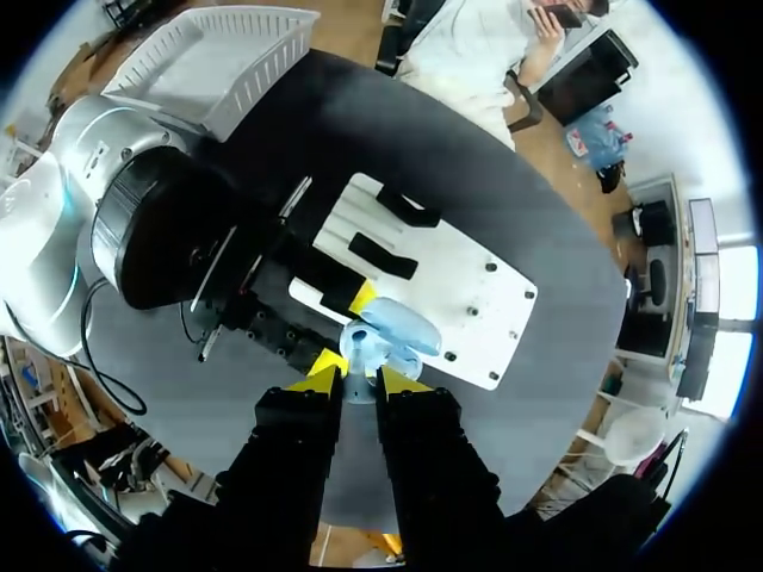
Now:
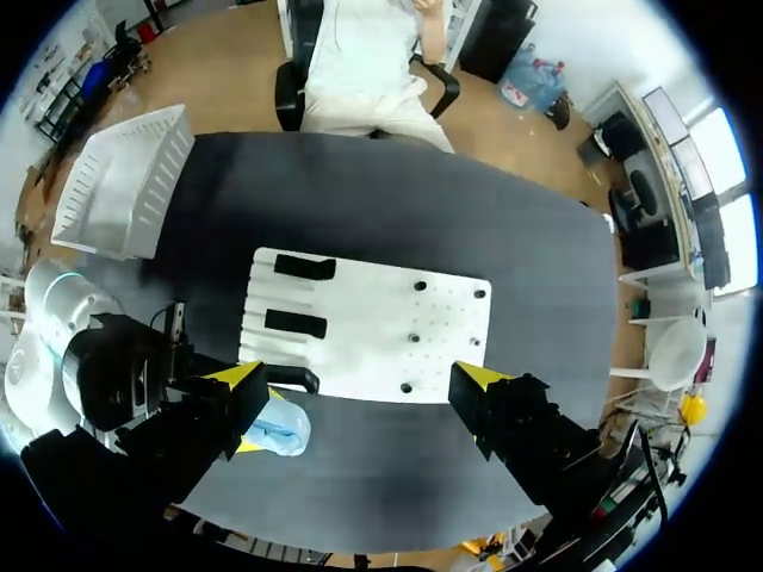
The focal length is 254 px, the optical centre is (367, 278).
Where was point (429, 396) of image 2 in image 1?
[464, 371]
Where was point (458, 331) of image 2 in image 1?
[504, 320]
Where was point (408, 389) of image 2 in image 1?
[452, 357]
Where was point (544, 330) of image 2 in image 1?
[559, 349]
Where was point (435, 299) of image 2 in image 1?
[496, 284]
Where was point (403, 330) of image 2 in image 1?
[465, 301]
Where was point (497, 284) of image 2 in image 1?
[541, 295]
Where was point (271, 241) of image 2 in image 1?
[369, 171]
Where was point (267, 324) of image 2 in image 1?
[351, 247]
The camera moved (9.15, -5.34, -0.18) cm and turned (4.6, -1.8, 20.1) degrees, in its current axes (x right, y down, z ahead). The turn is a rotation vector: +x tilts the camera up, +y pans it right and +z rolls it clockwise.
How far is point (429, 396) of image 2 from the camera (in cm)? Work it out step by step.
In image 1: (464, 371)
Lens distortion: too large to triangulate
Depth by eye ≈ 27.3 cm
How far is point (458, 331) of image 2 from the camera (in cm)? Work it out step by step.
In image 1: (504, 320)
Lens distortion: too large to triangulate
Depth by eye ≈ 28.7 cm
